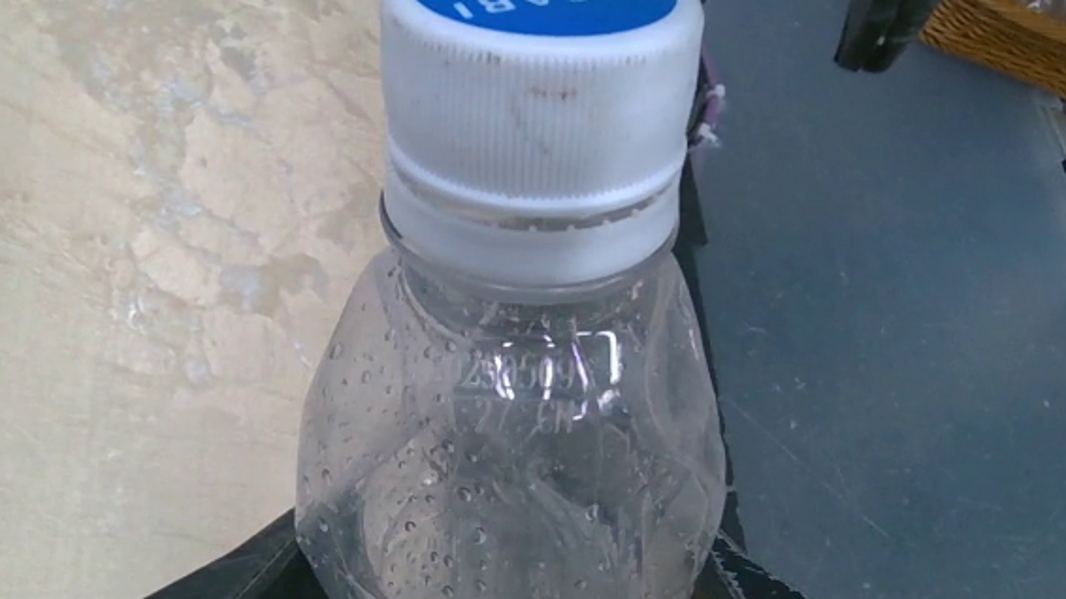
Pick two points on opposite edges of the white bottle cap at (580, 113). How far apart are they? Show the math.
Actual size ≈ 2.7 cm
Edge pixels: (387, 113), (688, 113)
Size in the image = 688 - 387 = 301 px
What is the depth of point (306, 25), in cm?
42.7
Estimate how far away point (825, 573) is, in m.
0.417
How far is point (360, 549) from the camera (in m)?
0.097
